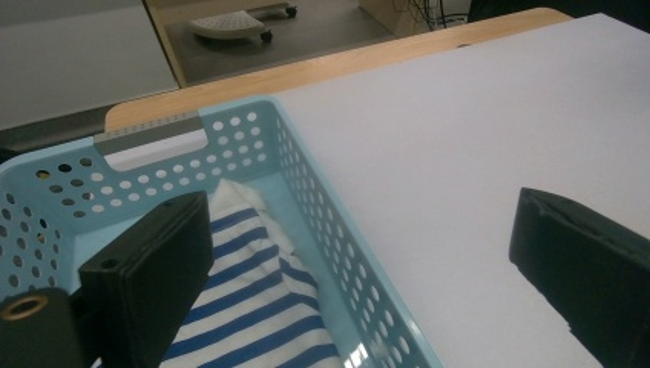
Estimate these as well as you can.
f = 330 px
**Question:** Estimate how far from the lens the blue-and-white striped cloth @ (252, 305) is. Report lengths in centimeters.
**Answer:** roughly 22.4 cm

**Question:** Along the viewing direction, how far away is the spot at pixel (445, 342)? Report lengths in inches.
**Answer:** roughly 9.1 in

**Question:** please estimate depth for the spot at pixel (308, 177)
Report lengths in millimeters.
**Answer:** roughly 243 mm

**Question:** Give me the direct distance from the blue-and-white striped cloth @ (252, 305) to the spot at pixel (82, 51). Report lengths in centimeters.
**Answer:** roughly 134.5 cm

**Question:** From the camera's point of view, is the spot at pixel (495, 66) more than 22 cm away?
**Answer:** yes

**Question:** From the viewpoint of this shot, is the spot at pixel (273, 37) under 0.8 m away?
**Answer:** no

